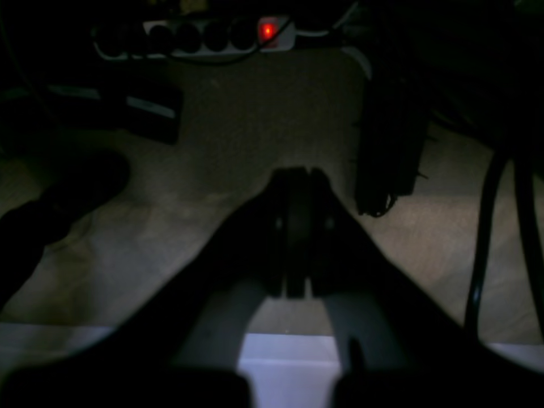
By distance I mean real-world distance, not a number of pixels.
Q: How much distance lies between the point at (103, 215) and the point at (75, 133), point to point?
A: 21.9cm
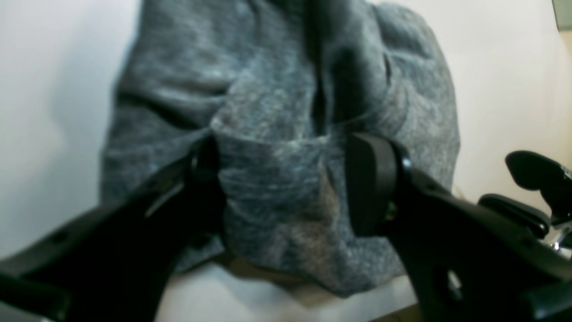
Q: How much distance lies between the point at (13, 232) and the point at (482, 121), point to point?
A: 39.9cm
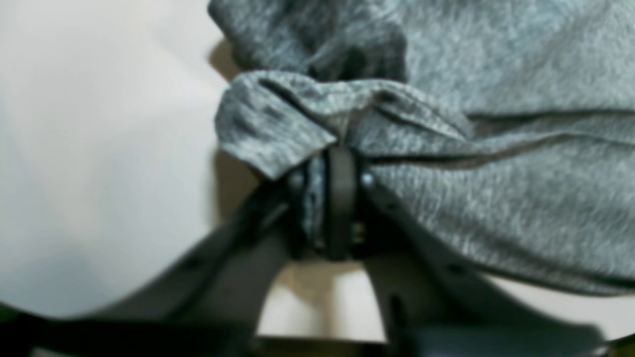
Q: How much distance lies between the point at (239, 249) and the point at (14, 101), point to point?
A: 15.6cm
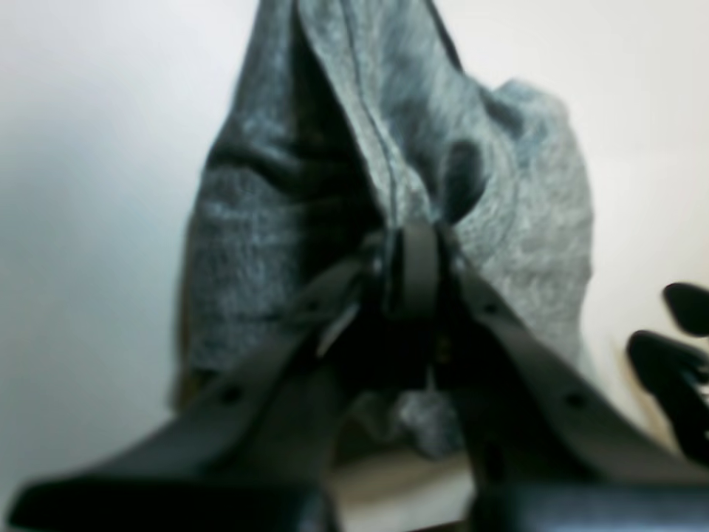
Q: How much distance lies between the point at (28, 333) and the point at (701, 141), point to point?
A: 55.5cm
